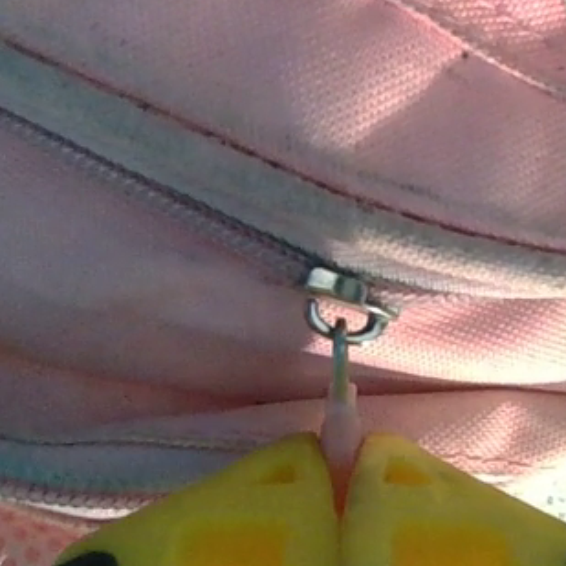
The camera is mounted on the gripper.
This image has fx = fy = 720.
the metal zip slider located at (336, 288) real width: 1.1 cm.
depth of the backpack: 8.9 cm.
